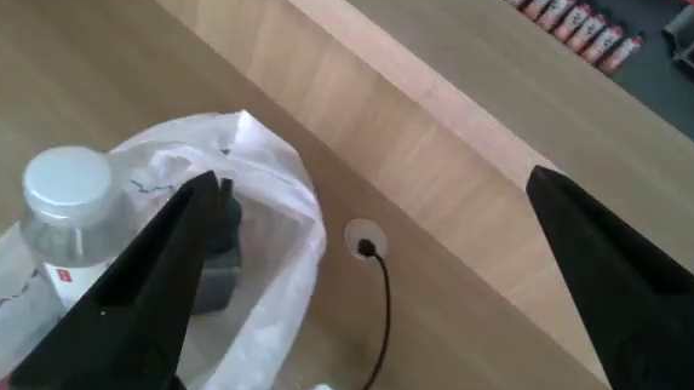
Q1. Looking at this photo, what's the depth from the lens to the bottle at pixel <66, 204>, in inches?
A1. Somewhere near 7.5 in.

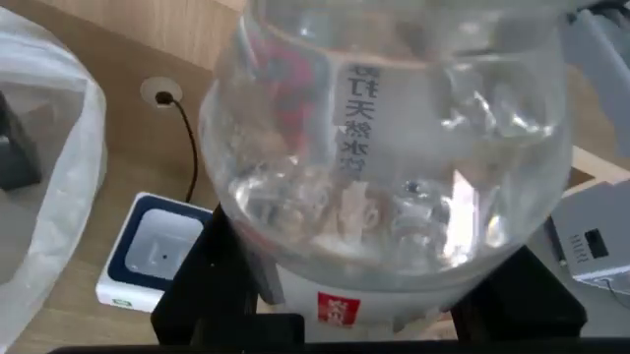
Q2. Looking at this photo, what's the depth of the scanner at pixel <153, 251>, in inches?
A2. Somewhere near 13.6 in.

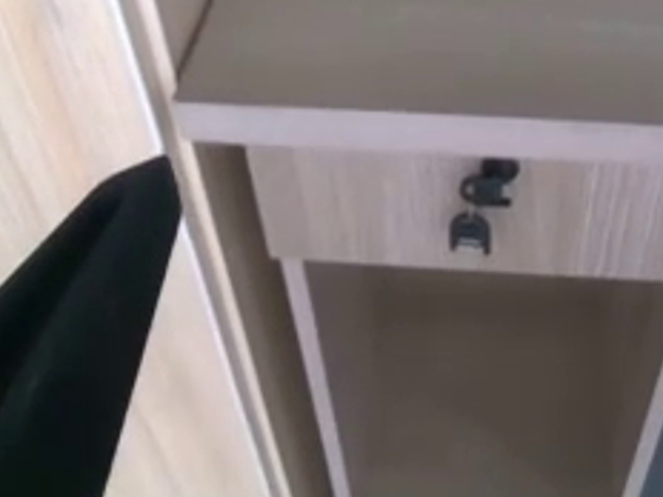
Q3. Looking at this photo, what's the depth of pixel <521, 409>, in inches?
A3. Somewhere near 39.2 in.

